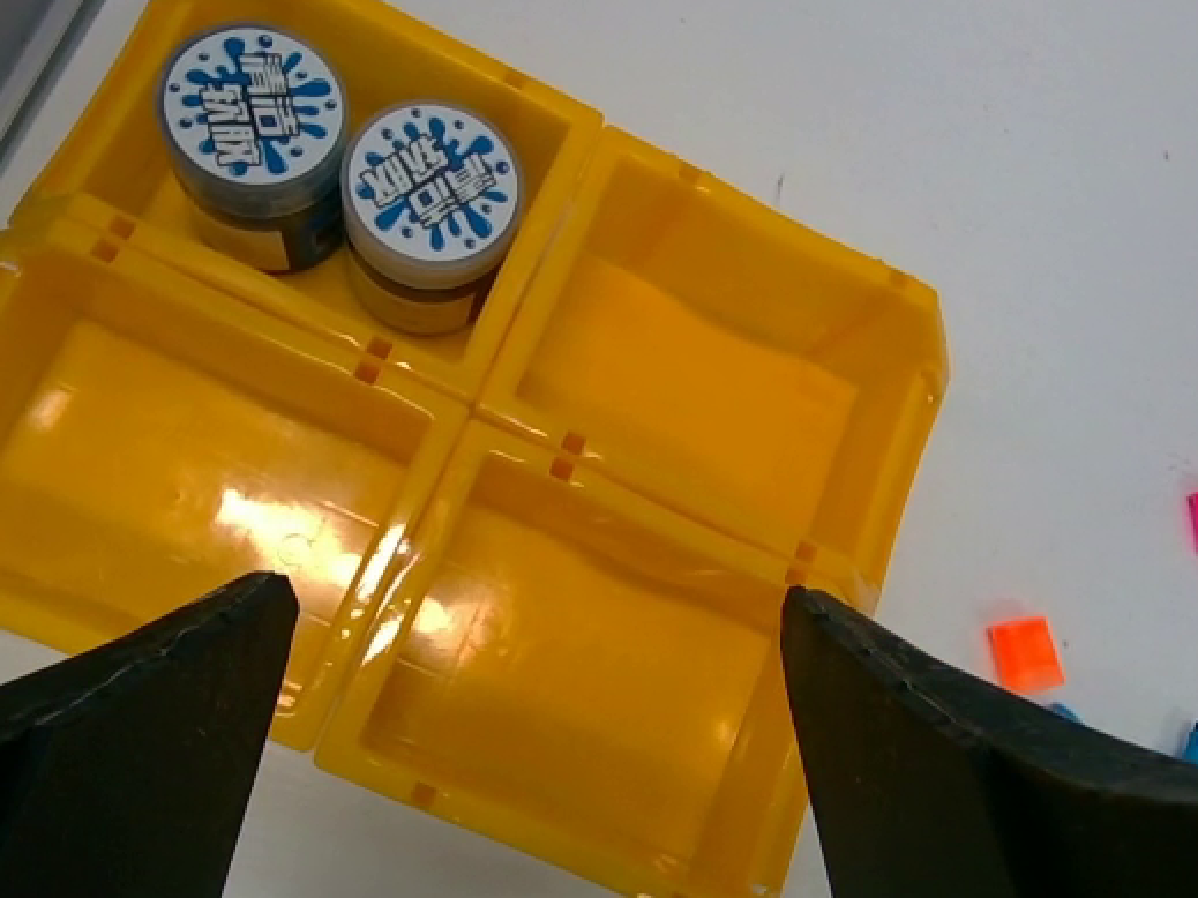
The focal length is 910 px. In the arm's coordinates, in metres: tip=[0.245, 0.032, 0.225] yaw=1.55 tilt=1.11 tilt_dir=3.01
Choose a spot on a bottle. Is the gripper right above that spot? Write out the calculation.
Bottle: at (252, 105)
Where the gripper would land: (434, 656)
Gap right in the image ~ -0.074 m
Gap up in the image ~ 0.179 m
Image right, in the arm's axes = (cos(yaw), sin(yaw)) = (cos(1.55), sin(1.55)) = (0.021, 1.000)
Image up, in the arm's axes = (-sin(yaw), cos(yaw)) = (-1.000, 0.021)
Move = gap right * image right + gap up * image up = -0.074 * (0.021, 1.000) + 0.179 * (-1.000, 0.021) = (-0.181, -0.070) m
Target = tip + move = (0.245, 0.032) + (-0.181, -0.070) = (0.064, -0.038) m
Length of the move = sqrt((-0.181)**2 + (-0.070)**2) = 0.194 m
Lined up (within 0.02 m)? 0.194 >= 0.02, so no
